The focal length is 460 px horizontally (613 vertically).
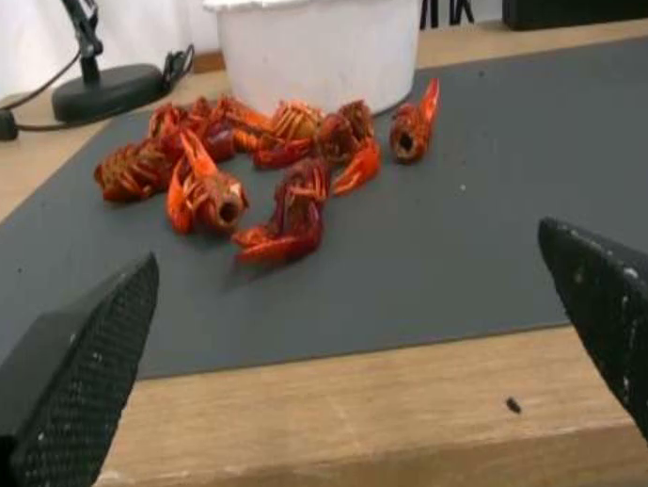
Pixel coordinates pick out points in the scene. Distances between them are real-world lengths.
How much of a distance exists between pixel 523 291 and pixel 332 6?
234 millimetres

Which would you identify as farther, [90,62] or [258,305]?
[90,62]

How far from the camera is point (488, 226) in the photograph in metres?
0.260

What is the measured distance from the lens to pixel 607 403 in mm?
167

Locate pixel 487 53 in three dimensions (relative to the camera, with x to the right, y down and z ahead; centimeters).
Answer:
(20.1, -17.8, 56.8)

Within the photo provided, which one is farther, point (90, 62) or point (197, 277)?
point (90, 62)

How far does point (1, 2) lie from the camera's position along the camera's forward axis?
2.240 ft

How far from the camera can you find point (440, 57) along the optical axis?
58.1 cm

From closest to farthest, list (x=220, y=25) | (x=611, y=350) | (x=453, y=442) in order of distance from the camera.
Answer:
(x=611, y=350) → (x=453, y=442) → (x=220, y=25)

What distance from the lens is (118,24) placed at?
70.9cm

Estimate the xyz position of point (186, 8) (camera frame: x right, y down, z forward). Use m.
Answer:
(-0.218, -0.276, 0.695)

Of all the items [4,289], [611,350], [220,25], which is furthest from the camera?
[220,25]

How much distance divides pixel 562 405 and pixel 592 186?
0.153 meters

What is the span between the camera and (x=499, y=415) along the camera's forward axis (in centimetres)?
16.8

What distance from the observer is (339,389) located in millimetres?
183

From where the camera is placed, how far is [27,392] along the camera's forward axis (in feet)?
0.240

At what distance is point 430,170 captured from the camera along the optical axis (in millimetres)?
323

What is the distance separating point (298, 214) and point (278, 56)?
0.165m

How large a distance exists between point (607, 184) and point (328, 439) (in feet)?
0.717

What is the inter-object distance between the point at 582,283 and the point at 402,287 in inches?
4.95

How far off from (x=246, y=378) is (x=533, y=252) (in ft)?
0.492

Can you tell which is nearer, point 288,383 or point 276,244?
point 288,383

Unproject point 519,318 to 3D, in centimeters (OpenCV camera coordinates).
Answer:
(8.3, 2.4, 20.2)
